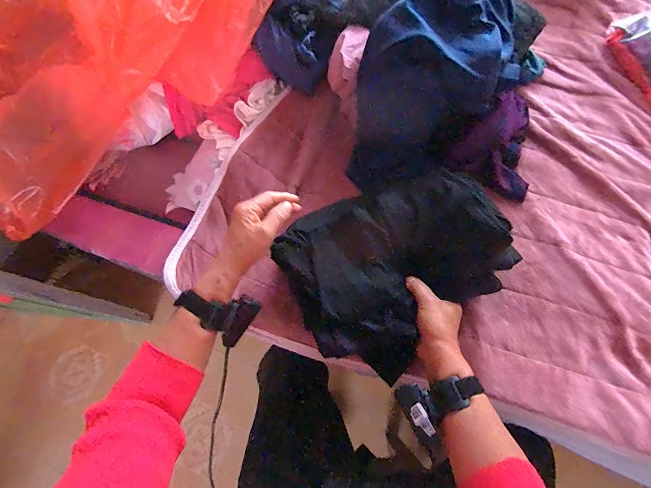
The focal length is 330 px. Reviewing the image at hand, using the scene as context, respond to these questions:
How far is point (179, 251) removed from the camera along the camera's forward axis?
561mm

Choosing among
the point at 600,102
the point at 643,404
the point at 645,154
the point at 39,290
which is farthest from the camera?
the point at 39,290

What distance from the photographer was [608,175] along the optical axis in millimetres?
583

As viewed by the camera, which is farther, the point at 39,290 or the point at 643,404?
the point at 39,290

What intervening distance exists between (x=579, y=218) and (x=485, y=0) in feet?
1.280

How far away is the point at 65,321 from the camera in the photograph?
3.943 feet

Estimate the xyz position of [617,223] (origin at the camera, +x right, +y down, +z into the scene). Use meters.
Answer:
(0.503, -0.035, 0.561)

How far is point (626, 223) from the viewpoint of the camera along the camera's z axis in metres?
0.560

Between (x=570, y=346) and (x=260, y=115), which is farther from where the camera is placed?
(x=260, y=115)

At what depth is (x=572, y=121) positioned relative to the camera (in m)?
0.643

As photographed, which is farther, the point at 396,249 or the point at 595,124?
the point at 595,124

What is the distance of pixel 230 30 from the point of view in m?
0.597

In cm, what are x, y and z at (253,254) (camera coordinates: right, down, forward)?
(-9.3, 1.4, 41.8)

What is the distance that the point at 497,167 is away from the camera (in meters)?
0.563

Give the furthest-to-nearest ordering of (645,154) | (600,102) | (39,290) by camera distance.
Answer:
(39,290) > (600,102) > (645,154)

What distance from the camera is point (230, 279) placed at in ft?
1.352

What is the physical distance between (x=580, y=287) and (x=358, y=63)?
0.524m

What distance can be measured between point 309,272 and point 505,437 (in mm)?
306

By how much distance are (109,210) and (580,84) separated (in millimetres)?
997

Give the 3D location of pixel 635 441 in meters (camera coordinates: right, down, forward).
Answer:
(0.401, 0.256, 0.421)

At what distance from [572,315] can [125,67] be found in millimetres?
838

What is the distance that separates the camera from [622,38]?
0.674 m

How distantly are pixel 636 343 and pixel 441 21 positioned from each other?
22.33 inches
